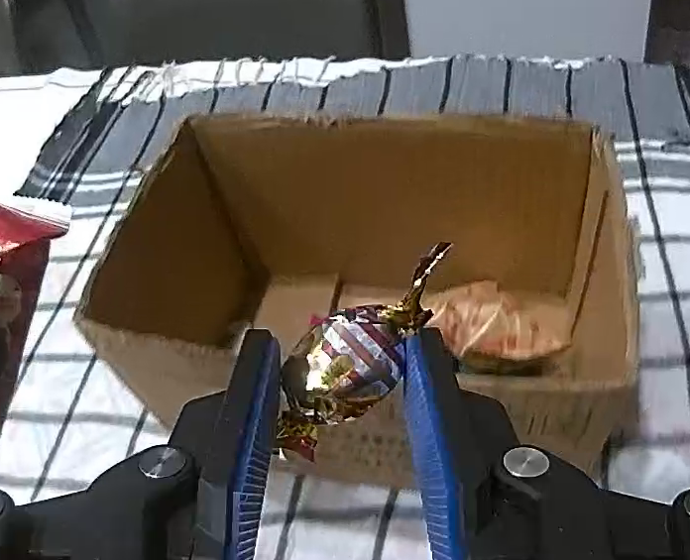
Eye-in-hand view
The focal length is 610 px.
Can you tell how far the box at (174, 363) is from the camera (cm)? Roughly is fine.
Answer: 25 cm
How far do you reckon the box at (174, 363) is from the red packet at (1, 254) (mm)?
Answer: 120 mm
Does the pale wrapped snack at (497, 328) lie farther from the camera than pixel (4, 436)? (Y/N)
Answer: N
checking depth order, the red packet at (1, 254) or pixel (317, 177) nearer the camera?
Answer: the red packet at (1, 254)
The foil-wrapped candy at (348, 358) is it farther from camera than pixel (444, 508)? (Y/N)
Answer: Y
